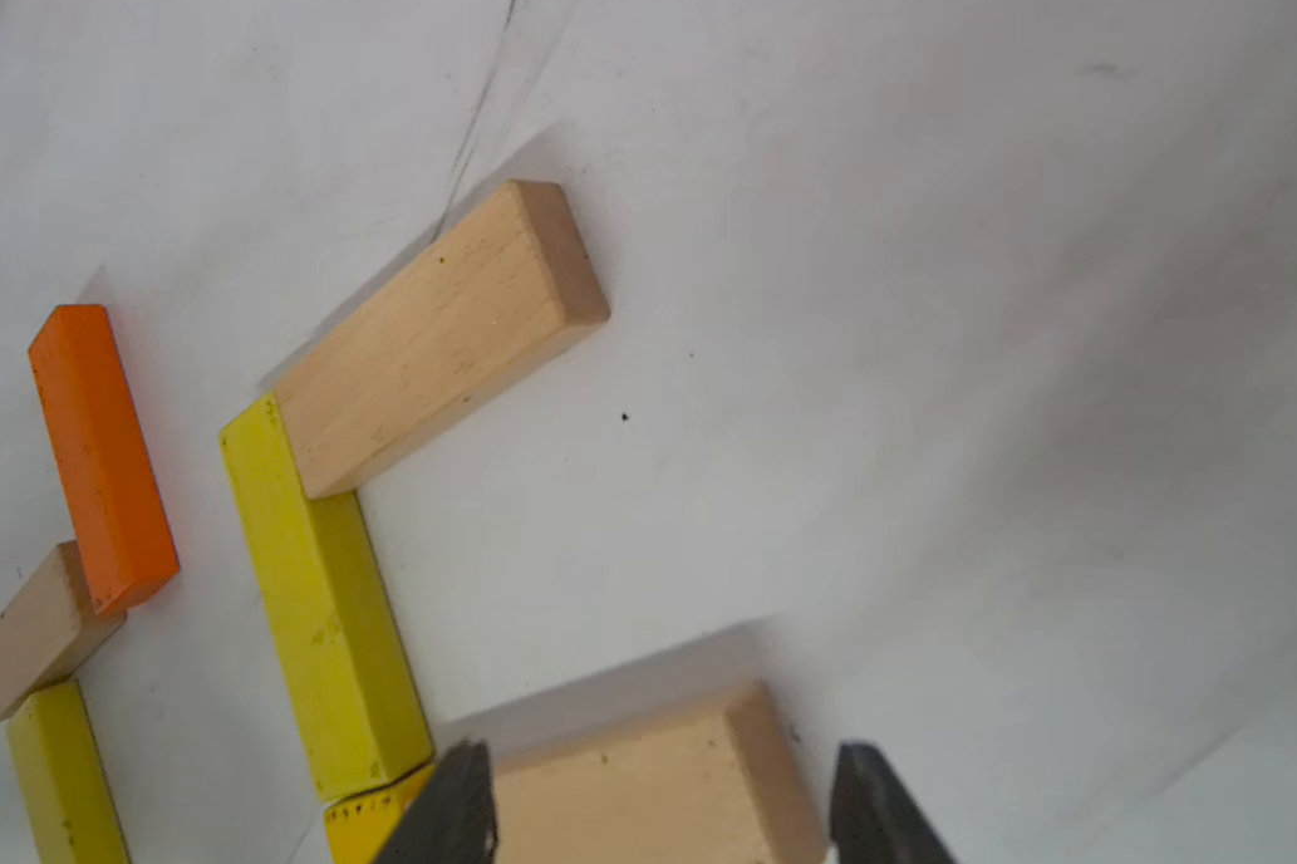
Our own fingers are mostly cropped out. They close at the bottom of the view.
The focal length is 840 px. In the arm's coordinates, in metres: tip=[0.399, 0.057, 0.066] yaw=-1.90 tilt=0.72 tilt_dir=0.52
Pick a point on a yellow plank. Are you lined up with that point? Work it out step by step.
Yellow plank: at (359, 821)
Where the gripper would land if it went straight down: (833, 655)
Gap right in the picture ~ -0.105 m
Gap up in the picture ~ -0.054 m
Picture right, in the arm's axes = (cos(yaw), sin(yaw)) = (cos(-1.90), sin(-1.90)) = (-0.323, -0.946)
Picture up, in the arm's axes = (-sin(yaw), cos(yaw)) = (0.946, -0.323)
Move = gap right * picture right + gap up * picture up = -0.105 * (-0.323, -0.946) + (-0.054) * (0.946, -0.323) = (-0.017, 0.117) m
Goal = tip + move = (0.399, 0.057) + (-0.017, 0.117) = (0.382, 0.174) m
Length of the move = sqrt((-0.017)**2 + 0.117**2) = 0.118 m
Lined up (within 0.02 m)? 0.118 >= 0.02, so no
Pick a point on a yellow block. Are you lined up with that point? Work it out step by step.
Yellow block: at (359, 722)
Where the gripper would land if it went straight down: (833, 655)
Gap right in the picture ~ -0.104 m
Gap up in the picture ~ -0.033 m
Picture right, in the arm's axes = (cos(yaw), sin(yaw)) = (cos(-1.90), sin(-1.90)) = (-0.323, -0.946)
Picture up, in the arm's axes = (-sin(yaw), cos(yaw)) = (0.946, -0.323)
Move = gap right * picture right + gap up * picture up = -0.104 * (-0.323, -0.946) + (-0.033) * (0.946, -0.323) = (0.002, 0.109) m
Goal = tip + move = (0.399, 0.057) + (0.002, 0.109) = (0.401, 0.166) m
Length of the move = sqrt(0.002**2 + 0.109**2) = 0.109 m
Lined up (within 0.02 m)? 0.109 >= 0.02, so no
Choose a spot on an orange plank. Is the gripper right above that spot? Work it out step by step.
Orange plank: at (83, 388)
Where the gripper would land if it went straight down: (833, 655)
Gap right in the picture ~ -0.238 m
Gap up in the picture ~ 0.029 m
Picture right, in the arm's axes = (cos(yaw), sin(yaw)) = (cos(-1.90), sin(-1.90)) = (-0.323, -0.946)
Picture up, in the arm's axes = (-sin(yaw), cos(yaw)) = (0.946, -0.323)
Move = gap right * picture right + gap up * picture up = -0.238 * (-0.323, -0.946) + 0.029 * (0.946, -0.323) = (0.104, 0.216) m
Goal = tip + move = (0.399, 0.057) + (0.104, 0.216) = (0.503, 0.273) m
Length of the move = sqrt(0.104**2 + 0.216**2) = 0.240 m
Lined up (within 0.02 m)? 0.240 >= 0.02, so no
